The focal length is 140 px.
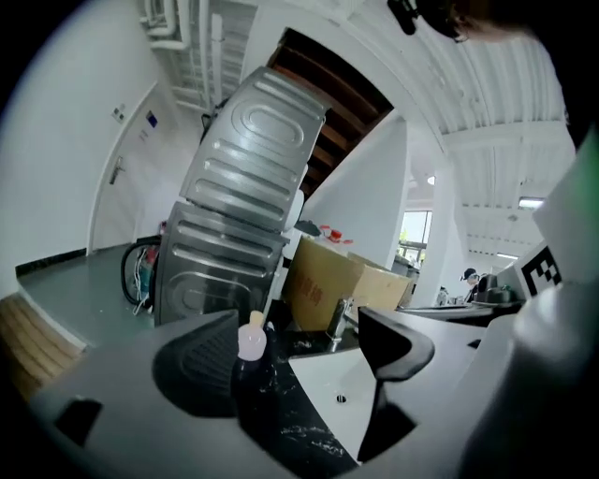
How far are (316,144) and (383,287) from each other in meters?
1.703

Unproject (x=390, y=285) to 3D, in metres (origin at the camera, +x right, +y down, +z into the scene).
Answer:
(0.445, 0.224, 0.607)

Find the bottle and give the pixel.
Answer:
(251, 343)

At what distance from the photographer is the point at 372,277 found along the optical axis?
1.737 feet

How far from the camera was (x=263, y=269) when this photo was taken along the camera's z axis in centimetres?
61.9

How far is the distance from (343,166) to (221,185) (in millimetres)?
1725

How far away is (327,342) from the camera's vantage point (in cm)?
41.0

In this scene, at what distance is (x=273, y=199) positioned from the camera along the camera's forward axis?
1.958ft

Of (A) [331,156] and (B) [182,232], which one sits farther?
(A) [331,156]

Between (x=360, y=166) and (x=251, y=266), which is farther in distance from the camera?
(x=360, y=166)

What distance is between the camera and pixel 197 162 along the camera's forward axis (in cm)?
43.9

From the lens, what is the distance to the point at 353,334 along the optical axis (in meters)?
0.499

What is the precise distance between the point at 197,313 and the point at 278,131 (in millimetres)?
903

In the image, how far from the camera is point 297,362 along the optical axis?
11.88 inches

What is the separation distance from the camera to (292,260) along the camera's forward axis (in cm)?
97.8

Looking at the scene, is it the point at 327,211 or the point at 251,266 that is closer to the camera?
the point at 251,266

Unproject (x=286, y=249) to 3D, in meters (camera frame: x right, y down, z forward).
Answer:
(-0.122, 0.084, 1.299)

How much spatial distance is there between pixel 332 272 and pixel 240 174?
57.5 centimetres
